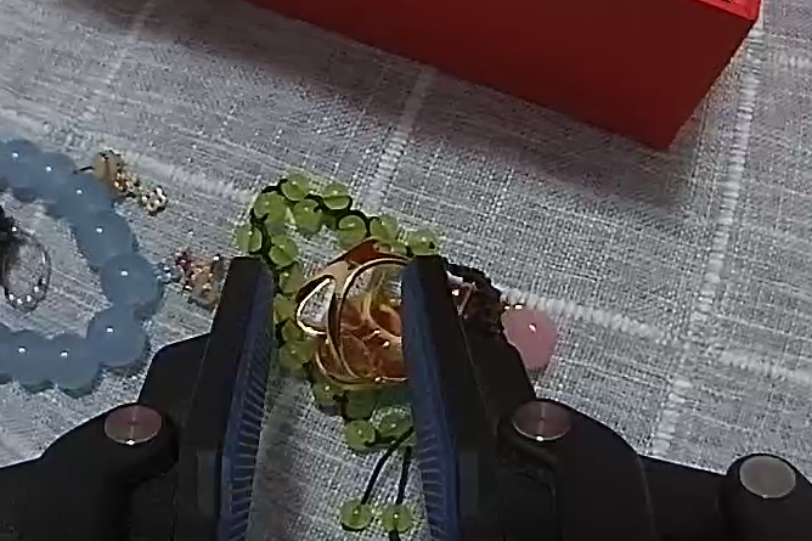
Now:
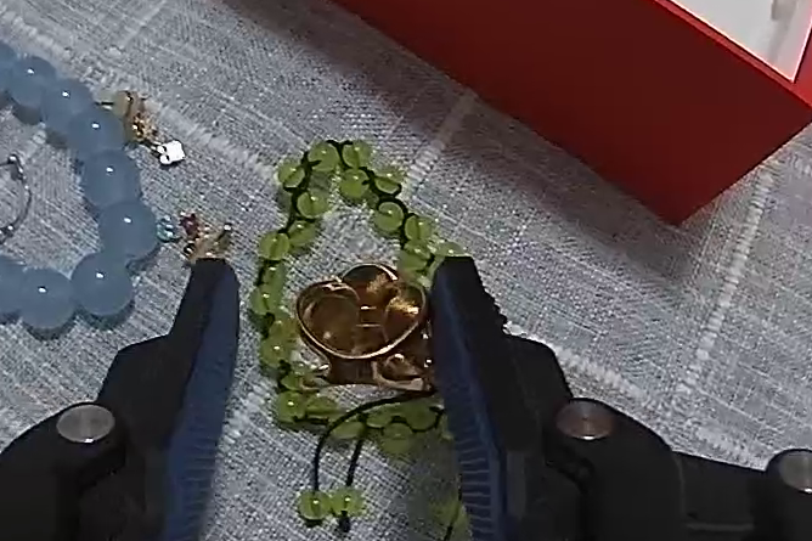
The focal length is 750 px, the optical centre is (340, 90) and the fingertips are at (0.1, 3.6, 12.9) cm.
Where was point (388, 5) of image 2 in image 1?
[325, 7]
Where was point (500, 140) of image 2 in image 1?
[464, 108]
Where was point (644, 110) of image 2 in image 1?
[585, 53]
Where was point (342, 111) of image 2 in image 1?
[303, 120]
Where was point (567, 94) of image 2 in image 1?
[511, 52]
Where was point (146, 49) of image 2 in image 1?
[115, 105]
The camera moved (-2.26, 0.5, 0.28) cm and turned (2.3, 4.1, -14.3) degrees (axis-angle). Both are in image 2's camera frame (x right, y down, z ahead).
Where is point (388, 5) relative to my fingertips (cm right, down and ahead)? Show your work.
In image 1: (325, 7)
Lens distortion: small
Without the rotation = (325, 7) rotated by (-2.3, -4.1, 14.3) degrees = (289, 29)
Parallax in x = 289 − 388 = -99 px
Pixels from centre = 289 − 340 = -51 px
Depth = (focal length × move right − pixels from centre × move ahead) / parallax = (750 × (-2.26) − (-51) × 0.28) / (-99) = (-1695 − (-14.28)) / (-99) = -1680.72 / (-99) = 17.0 cm
Right of the camera = (x − centre x) × depth / focal length = (388 − 340) × 17.0 / 750 = 1.1 cm
Down from the camera = (y − centre y) × depth / focal length = (5 − 90) × 17.0 / 750 = -1.9 cm
Offset = (right, down, depth) − fingertips = (1.1, -1.9, 17.0) − (0.1, 3.6, 12.9) = (1.0, -5.5, 4.1) cm
Would closing now pinch that exact spot? no
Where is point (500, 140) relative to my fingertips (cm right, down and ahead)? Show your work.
In image 1: (464, 108)
Lens distortion: small
Without the rotation = (464, 108) rotated by (-2.3, -4.1, 14.3) degrees = (398, 161)
Parallax in x = 398 − 500 = -102 px
Pixels from centre = 398 − 340 = 58 px
Depth = (focal length × move right − pixels from centre × move ahead) / parallax = (750 × (-2.26) − 58 × 0.28) / (-102) = (-1695 − 16.24) / (-102) = -1711.24 / (-102) = 16.8 cm
Right of the camera = (x − centre x) × depth / focal length = (500 − 340) × 16.8 / 750 = 3.6 cm
Down from the camera = (y − centre y) × depth / focal length = (140 − 90) × 16.8 / 750 = 1.1 cm
Offset = (right, down, depth) − fingertips = (3.6, 1.1, 16.8) − (0.1, 3.6, 12.9) = (3.5, -2.5, 3.9) cm
Would closing now pinch that exact spot? no
